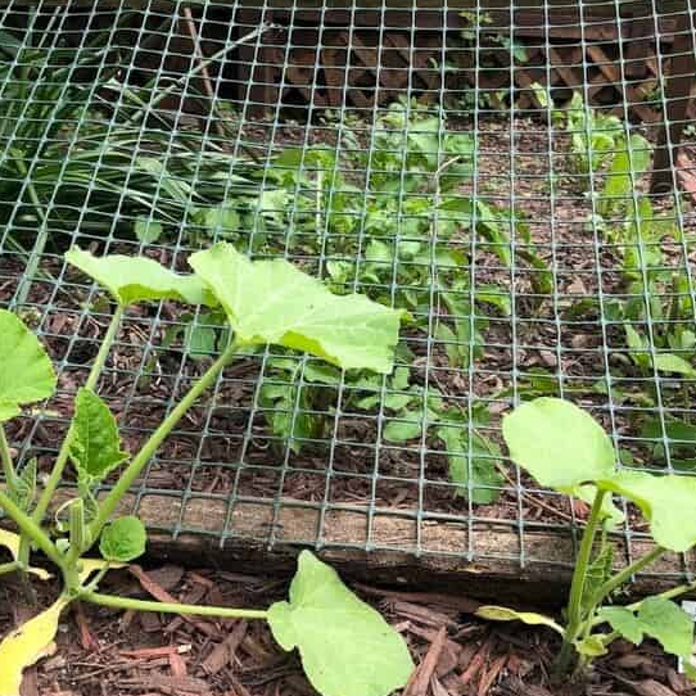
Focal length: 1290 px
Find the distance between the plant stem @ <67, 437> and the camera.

117.5 cm.

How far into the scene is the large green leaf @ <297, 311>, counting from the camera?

It's about 118.7 cm away.

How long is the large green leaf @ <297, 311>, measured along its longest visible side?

It measures roughly 20.3 cm.

